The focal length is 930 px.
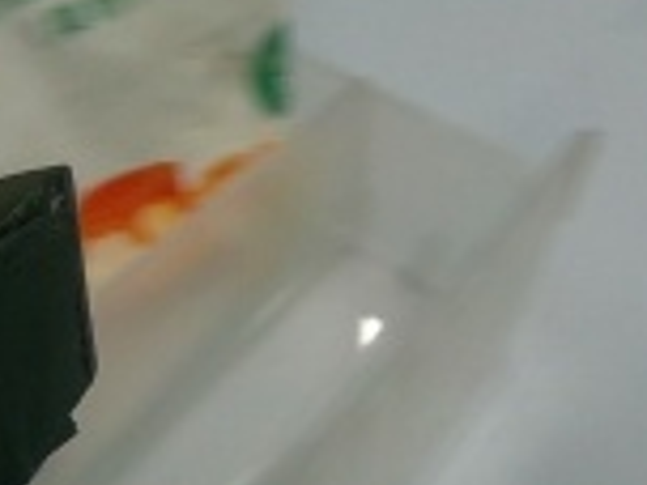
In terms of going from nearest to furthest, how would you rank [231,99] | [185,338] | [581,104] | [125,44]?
[125,44], [231,99], [185,338], [581,104]

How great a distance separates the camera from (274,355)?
0.25 m

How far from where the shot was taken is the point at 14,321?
7.8cm

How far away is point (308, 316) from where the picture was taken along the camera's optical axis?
26.2 centimetres

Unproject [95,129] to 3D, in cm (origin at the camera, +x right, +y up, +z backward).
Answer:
(-4.5, 2.3, -19.5)

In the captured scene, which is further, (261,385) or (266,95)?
(261,385)

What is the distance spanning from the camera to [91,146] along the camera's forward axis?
0.644 ft

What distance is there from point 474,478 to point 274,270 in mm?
77

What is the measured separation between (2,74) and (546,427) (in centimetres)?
15.3

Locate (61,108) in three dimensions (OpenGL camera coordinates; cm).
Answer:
(-5.0, 2.6, -18.8)

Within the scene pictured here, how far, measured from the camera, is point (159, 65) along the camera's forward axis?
0.20 meters

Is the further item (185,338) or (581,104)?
(581,104)

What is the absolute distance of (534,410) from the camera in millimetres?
240

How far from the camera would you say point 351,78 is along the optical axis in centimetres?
24.9

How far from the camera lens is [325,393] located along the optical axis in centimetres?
24.5

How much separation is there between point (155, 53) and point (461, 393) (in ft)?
0.35

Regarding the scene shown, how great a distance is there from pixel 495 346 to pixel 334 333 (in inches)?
1.84
